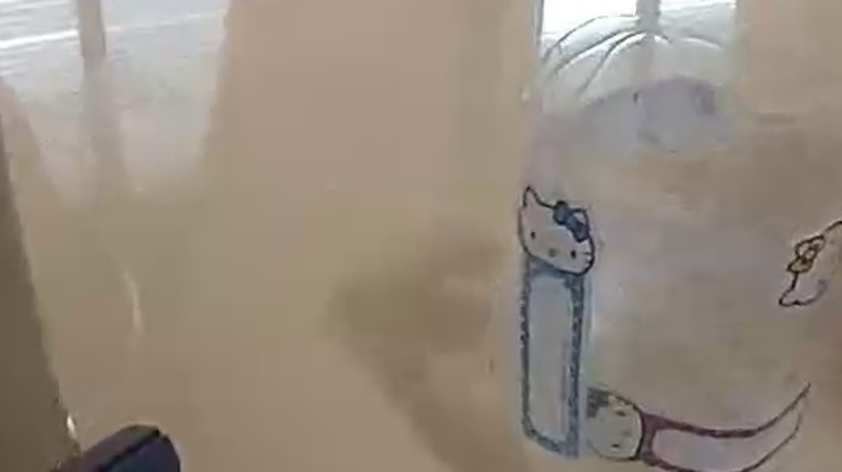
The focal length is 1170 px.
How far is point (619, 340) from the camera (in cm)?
19.5
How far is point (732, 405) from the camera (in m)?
0.20
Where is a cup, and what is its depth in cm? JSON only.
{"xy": [693, 209], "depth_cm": 18.2}
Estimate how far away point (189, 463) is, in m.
0.24
